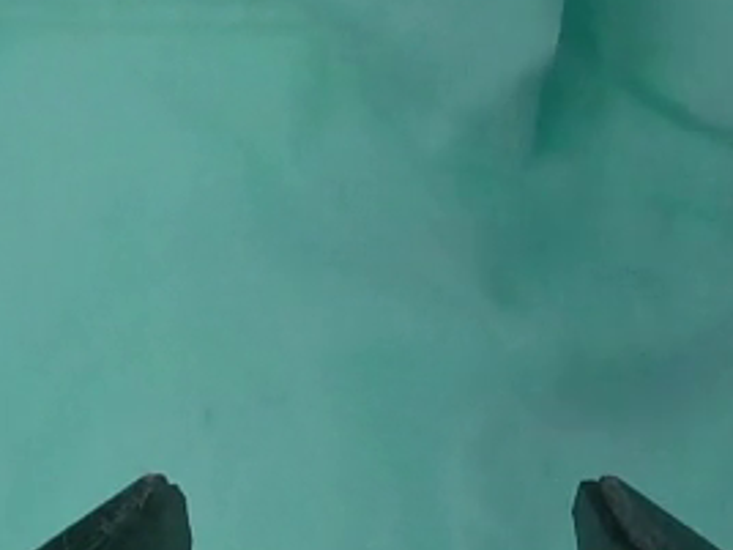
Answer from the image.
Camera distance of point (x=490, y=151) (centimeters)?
About 21.3 cm
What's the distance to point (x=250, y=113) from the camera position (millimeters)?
About 228 mm
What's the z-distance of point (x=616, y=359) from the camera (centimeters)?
About 21.9 cm
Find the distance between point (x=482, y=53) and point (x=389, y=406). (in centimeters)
About 8.0 cm
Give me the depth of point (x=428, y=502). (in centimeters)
About 24.6 cm
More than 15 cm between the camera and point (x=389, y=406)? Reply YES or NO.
YES
